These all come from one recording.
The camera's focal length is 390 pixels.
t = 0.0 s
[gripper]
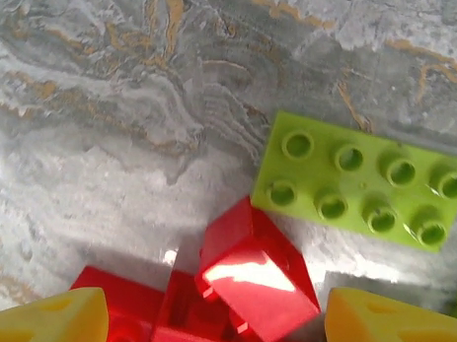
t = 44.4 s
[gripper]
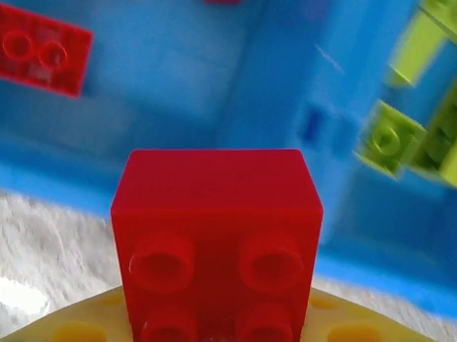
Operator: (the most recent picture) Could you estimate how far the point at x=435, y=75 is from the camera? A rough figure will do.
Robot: 24 centimeters
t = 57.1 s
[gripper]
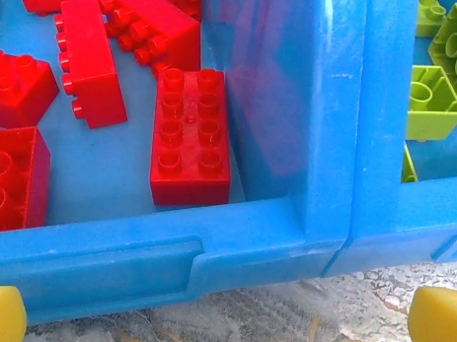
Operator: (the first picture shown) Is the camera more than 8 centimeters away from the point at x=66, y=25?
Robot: Yes
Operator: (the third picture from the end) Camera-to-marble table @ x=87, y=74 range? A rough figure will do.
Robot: 12 centimeters
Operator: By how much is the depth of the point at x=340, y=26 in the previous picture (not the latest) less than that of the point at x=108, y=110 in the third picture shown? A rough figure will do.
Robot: 7 centimeters
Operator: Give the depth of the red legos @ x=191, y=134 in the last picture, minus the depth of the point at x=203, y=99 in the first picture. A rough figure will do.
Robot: 4 centimeters
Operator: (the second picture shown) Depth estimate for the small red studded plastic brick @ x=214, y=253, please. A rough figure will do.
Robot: 6 centimeters
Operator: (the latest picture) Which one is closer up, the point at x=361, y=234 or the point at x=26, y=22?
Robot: The point at x=361, y=234
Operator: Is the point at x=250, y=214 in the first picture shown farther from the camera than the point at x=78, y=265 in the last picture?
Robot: Yes
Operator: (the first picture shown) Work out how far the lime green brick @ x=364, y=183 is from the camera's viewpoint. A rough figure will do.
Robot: 12 centimeters
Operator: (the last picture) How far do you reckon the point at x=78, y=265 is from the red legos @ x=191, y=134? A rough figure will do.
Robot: 8 centimeters
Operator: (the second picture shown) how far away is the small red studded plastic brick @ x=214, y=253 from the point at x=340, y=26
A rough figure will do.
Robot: 8 centimeters
